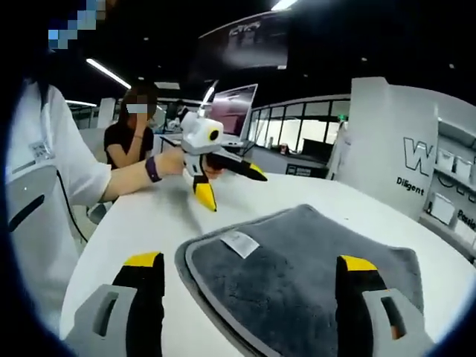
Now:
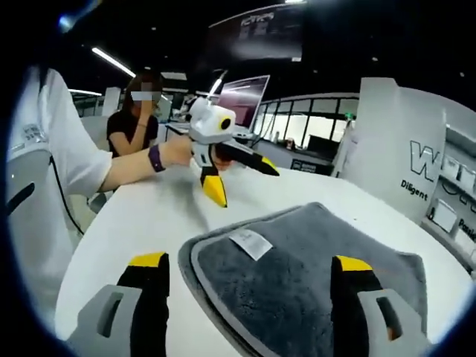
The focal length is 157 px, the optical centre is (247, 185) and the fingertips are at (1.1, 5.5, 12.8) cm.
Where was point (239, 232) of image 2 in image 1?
[229, 234]
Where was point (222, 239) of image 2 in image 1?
[213, 241]
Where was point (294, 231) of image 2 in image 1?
[283, 232]
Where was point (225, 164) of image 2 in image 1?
[216, 172]
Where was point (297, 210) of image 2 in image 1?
[286, 213]
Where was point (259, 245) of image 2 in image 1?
[247, 244]
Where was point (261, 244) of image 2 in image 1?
[249, 243]
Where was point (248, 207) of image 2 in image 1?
[238, 212]
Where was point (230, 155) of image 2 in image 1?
[221, 163]
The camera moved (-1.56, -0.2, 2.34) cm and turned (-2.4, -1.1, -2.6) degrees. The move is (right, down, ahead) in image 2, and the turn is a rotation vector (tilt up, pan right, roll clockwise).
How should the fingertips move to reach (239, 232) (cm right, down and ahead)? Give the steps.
In image 1: (229, 234)
Lens distortion: small
Without the rotation = (229, 234) rotated by (2.4, 1.1, 2.6) degrees = (230, 226)
Disparity in x = 230 - 239 = -9 px, too small to triangulate
Depth ≈ 21.1 cm
Right of the camera ≈ -1.2 cm
Down from the camera ≈ 6.5 cm
From the fingertips = (right, down, depth) - fingertips = (-1.2, 6.5, 21.1) - (1.1, 5.5, 12.8) = (-2.3, 1.0, 8.3) cm
Between the fingers? no
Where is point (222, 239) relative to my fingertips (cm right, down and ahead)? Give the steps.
In image 1: (213, 241)
Lens distortion: small
Without the rotation = (213, 241) rotated by (2.4, 1.1, 2.6) degrees = (214, 232)
Disparity in x = 214 - 222 = -8 px, too small to triangulate
Depth ≈ 19.5 cm
Right of the camera ≈ -3.3 cm
Down from the camera ≈ 7.1 cm
From the fingertips = (right, down, depth) - fingertips = (-3.3, 7.1, 19.5) - (1.1, 5.5, 12.8) = (-4.4, 1.6, 6.7) cm
Between the fingers? no
